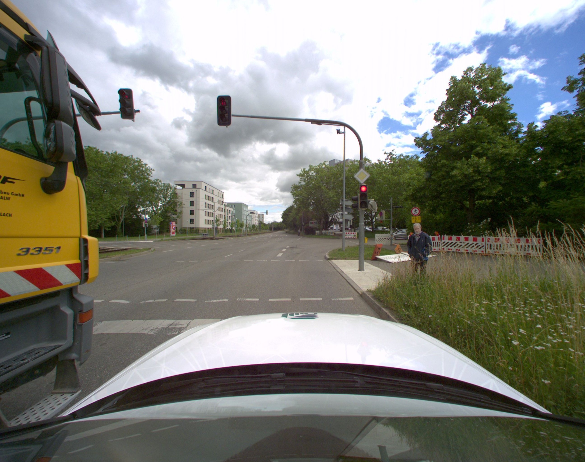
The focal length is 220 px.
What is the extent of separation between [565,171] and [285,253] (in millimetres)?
16090

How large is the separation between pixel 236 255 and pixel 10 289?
40.5 ft

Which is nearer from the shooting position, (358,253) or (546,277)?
(546,277)

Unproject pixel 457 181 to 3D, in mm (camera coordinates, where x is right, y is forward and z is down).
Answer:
(10213, 13887, -3047)

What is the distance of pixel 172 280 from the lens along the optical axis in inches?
269

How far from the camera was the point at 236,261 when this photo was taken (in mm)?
10723

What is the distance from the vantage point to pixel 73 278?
1.59 meters

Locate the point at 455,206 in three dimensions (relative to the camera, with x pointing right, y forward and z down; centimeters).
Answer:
(1190, 1637, -175)

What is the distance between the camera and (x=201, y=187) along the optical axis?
73.2 meters

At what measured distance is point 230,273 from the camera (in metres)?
7.95

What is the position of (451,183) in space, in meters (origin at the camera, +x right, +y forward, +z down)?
(9.88, 13.95, -2.91)

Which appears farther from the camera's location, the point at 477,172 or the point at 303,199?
the point at 303,199

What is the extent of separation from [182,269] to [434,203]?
19962 mm

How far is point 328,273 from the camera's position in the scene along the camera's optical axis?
7.54 m

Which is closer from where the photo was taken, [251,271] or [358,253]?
[251,271]

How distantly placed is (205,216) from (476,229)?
76111 millimetres

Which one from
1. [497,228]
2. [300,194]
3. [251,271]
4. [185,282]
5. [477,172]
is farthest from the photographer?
[300,194]

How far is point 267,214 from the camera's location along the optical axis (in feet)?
175

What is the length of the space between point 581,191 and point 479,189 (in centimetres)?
403

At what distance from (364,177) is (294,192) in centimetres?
3373

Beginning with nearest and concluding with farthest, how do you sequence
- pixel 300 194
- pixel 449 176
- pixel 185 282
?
1. pixel 185 282
2. pixel 449 176
3. pixel 300 194

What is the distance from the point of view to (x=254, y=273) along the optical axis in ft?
25.5

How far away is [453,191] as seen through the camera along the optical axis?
14077mm
